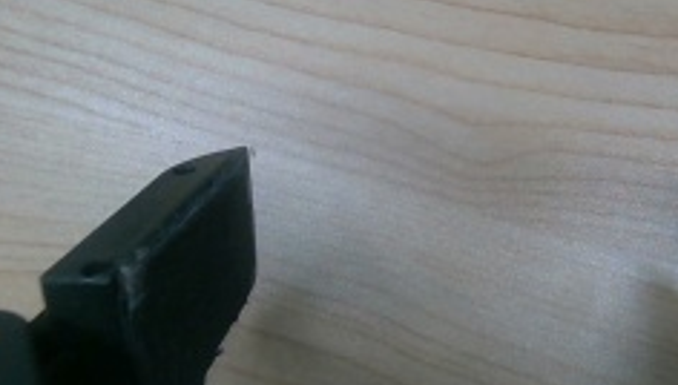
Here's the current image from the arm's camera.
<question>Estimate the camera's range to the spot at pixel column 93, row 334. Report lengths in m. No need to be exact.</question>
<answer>I'd estimate 0.07 m.</answer>
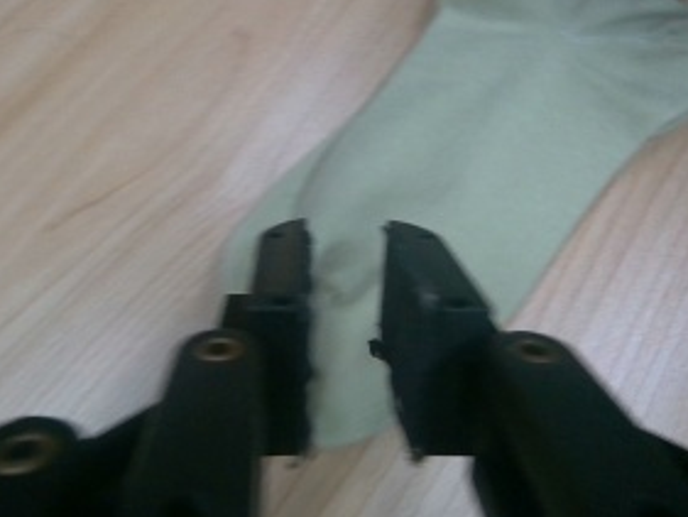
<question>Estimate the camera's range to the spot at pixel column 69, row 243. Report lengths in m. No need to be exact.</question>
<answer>I'd estimate 0.16 m.</answer>
